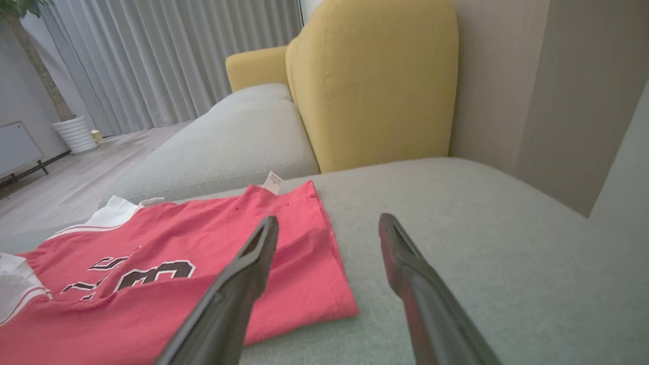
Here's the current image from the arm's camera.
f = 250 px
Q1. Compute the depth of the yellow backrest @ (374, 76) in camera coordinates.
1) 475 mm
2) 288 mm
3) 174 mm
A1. 1) 475 mm

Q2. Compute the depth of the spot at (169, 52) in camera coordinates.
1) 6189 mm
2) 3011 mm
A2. 2) 3011 mm

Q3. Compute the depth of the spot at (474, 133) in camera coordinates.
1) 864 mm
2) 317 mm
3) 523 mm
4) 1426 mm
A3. 3) 523 mm

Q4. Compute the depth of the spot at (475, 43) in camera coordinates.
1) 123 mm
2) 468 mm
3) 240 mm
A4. 2) 468 mm

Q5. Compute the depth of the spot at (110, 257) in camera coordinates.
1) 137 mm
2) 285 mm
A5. 2) 285 mm

